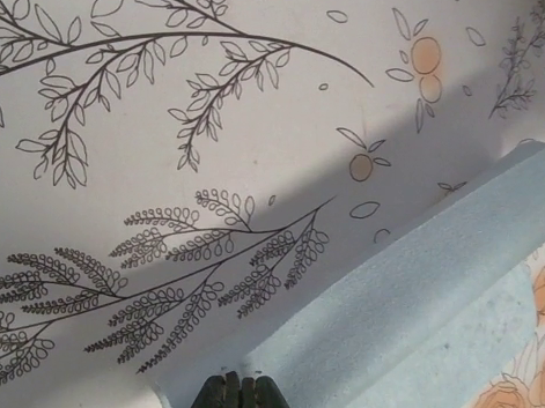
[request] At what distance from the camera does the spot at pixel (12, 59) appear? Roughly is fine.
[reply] 4 inches
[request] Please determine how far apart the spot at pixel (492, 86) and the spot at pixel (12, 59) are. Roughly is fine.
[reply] 6 inches
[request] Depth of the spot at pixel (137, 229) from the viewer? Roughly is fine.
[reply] 4 inches
